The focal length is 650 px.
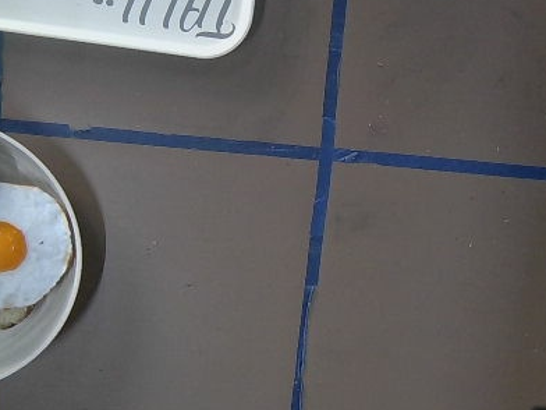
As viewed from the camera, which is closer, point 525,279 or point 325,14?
point 325,14

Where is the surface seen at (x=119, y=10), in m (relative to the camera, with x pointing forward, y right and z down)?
(0.460, -0.110, -0.139)

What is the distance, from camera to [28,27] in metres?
0.457

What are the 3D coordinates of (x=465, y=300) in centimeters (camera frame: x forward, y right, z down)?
(50.0, 14.9, 7.4)

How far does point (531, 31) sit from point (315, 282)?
0.244 metres

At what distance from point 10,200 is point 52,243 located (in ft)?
0.139

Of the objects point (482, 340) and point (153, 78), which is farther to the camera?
point (482, 340)

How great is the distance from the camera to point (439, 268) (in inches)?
19.52

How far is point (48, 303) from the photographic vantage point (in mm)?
472

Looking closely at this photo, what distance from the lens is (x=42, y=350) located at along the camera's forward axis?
1.636 feet

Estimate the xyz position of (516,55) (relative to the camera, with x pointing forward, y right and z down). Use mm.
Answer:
(471, 178, -110)

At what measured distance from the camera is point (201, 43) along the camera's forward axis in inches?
18.28

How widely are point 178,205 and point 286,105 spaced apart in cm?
10.9

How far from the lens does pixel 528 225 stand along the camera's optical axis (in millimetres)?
492

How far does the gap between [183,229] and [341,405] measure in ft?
0.610

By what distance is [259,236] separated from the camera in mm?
489

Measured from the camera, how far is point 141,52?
46.6 cm

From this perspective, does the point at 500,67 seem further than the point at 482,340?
No

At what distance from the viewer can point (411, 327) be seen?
503 mm

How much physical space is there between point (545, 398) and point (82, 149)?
1.333ft

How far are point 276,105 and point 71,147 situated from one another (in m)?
0.153
